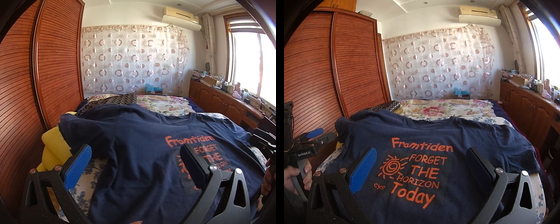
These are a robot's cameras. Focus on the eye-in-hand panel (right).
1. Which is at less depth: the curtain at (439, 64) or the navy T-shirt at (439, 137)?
navy T-shirt
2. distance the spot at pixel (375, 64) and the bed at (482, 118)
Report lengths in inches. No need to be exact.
55
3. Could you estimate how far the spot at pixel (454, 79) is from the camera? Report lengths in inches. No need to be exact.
78
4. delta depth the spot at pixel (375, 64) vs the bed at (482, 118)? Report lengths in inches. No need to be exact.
34
